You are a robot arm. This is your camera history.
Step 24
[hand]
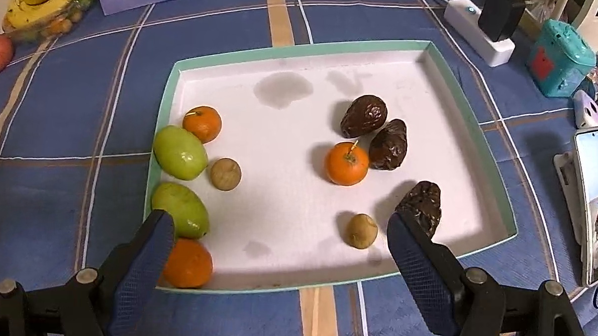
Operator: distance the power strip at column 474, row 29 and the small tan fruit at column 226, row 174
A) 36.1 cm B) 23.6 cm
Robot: A
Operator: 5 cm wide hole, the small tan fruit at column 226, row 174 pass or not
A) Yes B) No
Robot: A
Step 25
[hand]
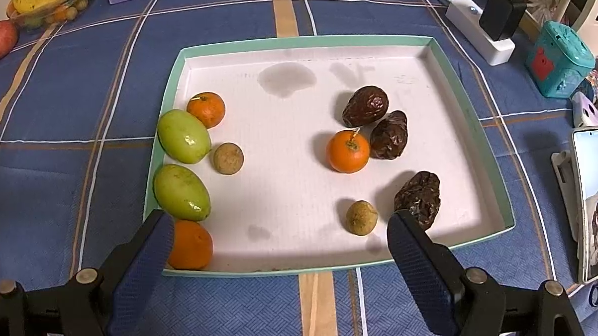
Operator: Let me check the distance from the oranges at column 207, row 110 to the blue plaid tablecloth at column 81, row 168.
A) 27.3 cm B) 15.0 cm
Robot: B
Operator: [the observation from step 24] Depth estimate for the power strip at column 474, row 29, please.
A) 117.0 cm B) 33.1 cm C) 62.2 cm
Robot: B
